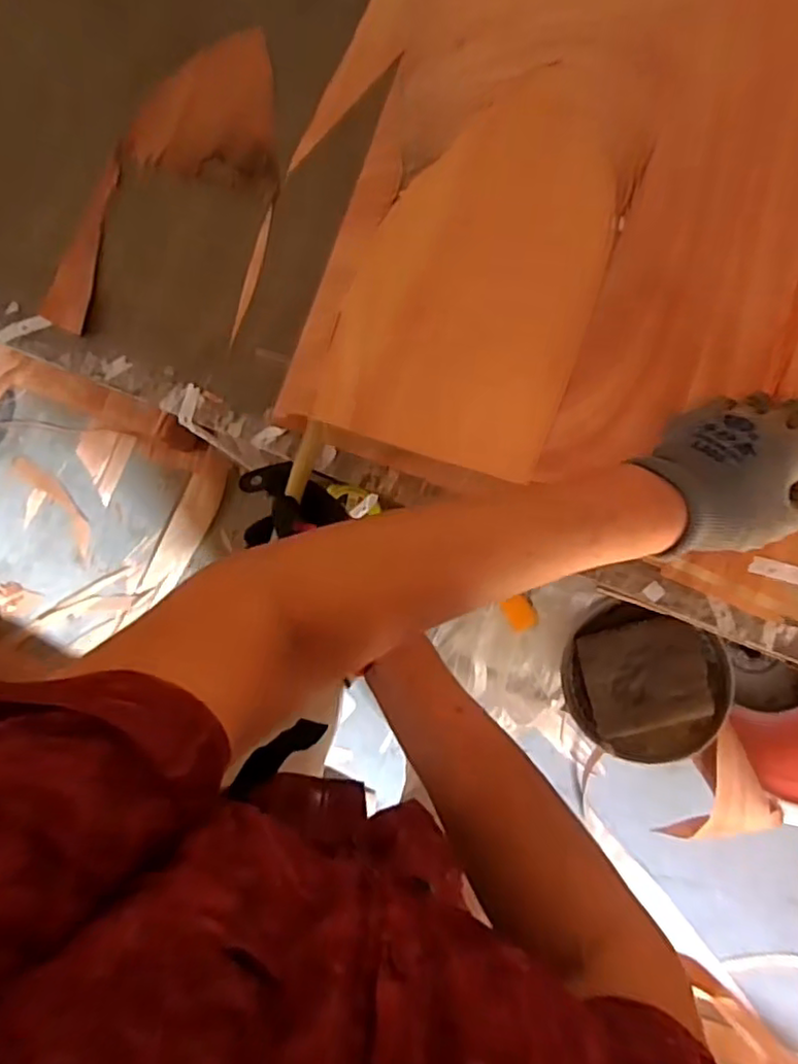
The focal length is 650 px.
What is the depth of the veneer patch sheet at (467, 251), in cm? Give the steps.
Edges: (551, 70), (405, 470)
Real size: about 34.4 cm
Apparent size = sqrt((551 - 405)^2 + (470 - 70)^2) = 426 px
Distance from the camera = focal length * real size / apparent size = 650 * 34.4 / 426 = 52.5 cm
